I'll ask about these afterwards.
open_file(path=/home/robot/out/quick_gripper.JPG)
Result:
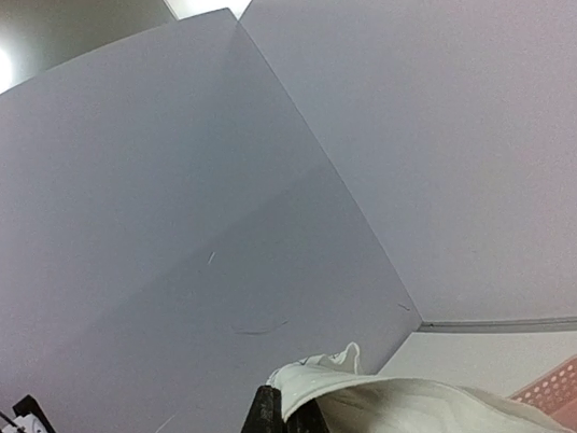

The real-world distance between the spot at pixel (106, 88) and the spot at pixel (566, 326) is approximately 103.8 centimetres.
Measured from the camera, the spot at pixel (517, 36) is 43.5 centimetres away.
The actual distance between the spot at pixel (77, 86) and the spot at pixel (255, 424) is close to 78.0 centimetres.
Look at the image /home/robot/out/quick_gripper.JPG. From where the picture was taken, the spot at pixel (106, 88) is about 67.6 centimetres away.
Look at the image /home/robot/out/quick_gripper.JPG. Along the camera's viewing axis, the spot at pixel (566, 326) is 54.9 centimetres out.
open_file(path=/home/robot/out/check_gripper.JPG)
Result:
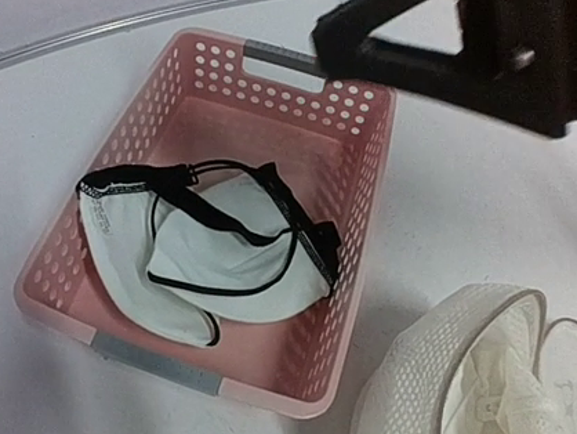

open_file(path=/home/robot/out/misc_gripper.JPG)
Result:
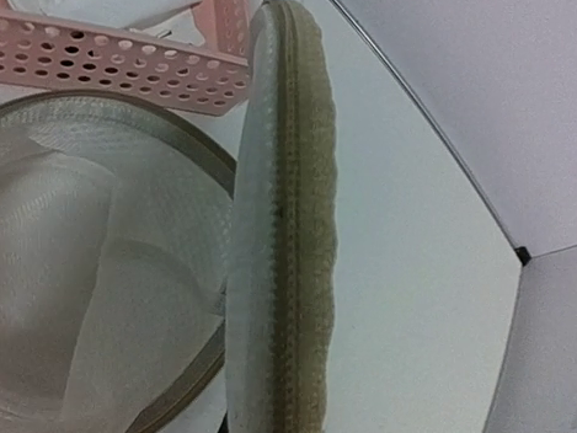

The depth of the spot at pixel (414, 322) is 40.7 centimetres.
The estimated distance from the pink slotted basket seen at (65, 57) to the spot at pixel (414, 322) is 38.0 centimetres.
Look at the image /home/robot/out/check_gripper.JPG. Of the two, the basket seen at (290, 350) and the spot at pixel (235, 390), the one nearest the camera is the spot at pixel (235, 390).
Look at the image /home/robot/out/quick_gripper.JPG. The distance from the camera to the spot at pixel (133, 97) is 70.2 centimetres.
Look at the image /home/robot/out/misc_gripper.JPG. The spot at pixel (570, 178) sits 53.7 centimetres from the camera.
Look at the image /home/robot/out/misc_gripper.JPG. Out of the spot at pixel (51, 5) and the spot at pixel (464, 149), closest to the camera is the spot at pixel (51, 5).
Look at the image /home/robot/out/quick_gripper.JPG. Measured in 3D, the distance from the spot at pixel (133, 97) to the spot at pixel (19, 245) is 37.7 centimetres.
